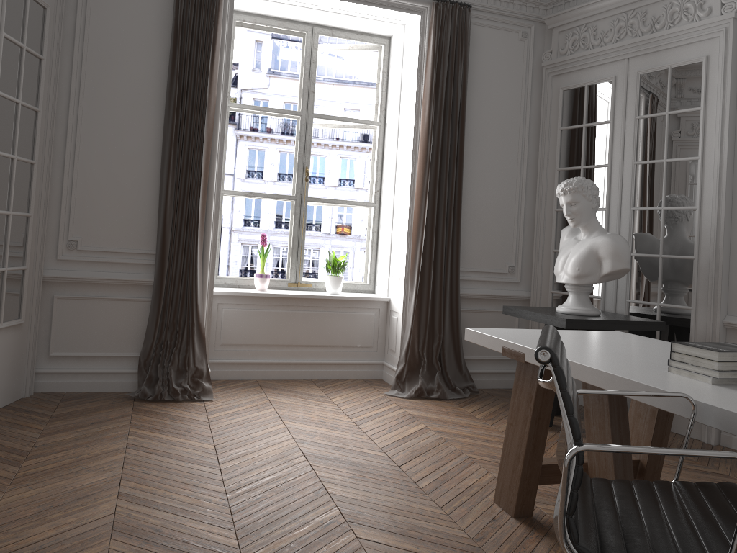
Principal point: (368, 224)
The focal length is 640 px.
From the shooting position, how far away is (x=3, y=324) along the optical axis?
3.77m

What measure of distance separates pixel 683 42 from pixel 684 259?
4.88ft

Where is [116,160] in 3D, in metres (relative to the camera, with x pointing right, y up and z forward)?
(-1.75, 0.45, 4.43)

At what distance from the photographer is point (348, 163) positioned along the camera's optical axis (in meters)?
8.56

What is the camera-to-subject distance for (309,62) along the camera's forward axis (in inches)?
218

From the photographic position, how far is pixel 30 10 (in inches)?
152

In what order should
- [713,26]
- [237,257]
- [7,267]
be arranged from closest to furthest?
[7,267], [713,26], [237,257]

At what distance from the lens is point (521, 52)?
214 inches

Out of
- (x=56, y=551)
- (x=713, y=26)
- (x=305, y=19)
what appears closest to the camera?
(x=56, y=551)

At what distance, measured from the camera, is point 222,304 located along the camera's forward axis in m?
4.99

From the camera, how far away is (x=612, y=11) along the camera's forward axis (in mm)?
4859

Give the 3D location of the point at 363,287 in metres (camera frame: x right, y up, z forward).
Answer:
(-0.04, -0.56, 5.66)

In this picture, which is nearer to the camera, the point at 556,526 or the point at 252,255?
the point at 556,526

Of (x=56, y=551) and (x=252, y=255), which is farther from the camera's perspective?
(x=252, y=255)

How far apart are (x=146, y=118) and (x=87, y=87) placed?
16.9 inches

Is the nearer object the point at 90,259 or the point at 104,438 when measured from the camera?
the point at 104,438

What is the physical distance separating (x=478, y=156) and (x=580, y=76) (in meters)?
1.01

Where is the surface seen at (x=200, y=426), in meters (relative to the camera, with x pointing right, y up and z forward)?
(-0.98, -1.18, 3.71)

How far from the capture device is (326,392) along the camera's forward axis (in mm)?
4777

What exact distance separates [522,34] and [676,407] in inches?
167

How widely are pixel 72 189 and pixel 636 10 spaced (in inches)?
167

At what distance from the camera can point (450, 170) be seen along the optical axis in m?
5.08

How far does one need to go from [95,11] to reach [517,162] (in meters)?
3.44
